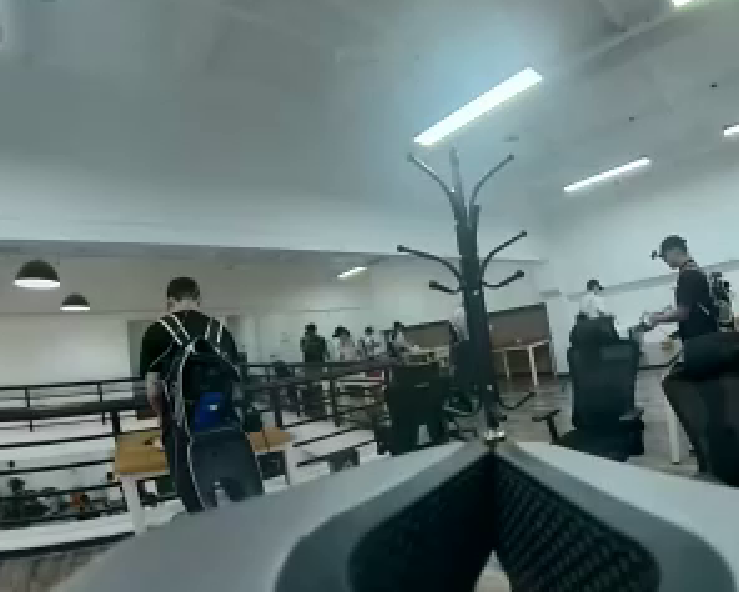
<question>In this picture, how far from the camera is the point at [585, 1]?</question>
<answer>The depth of the point at [585, 1] is 202.5 centimeters.</answer>
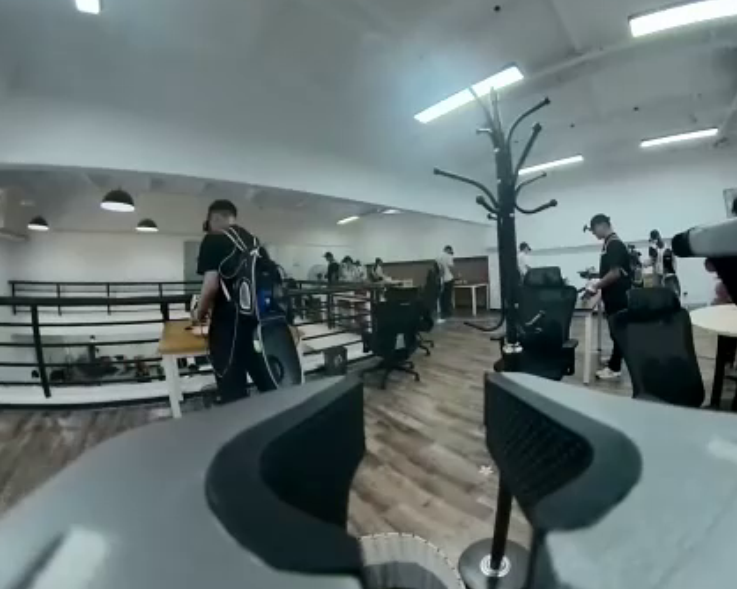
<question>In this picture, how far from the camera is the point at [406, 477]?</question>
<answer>The depth of the point at [406, 477] is 140.9 centimeters.</answer>
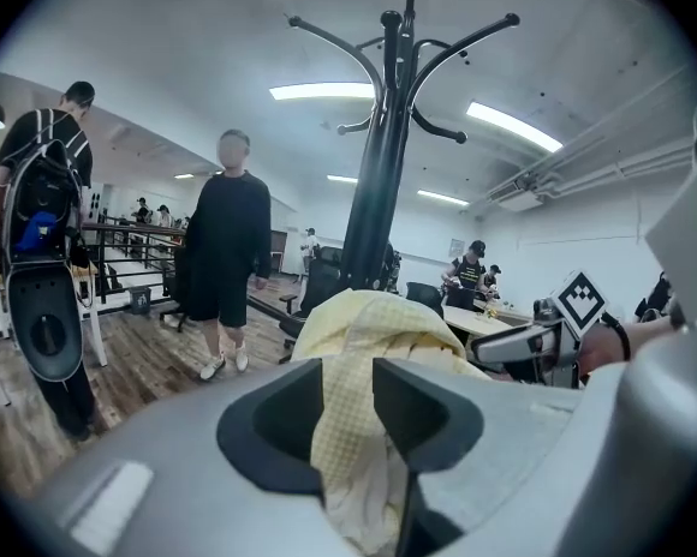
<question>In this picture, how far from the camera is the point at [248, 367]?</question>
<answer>The depth of the point at [248, 367] is 133.9 centimeters.</answer>
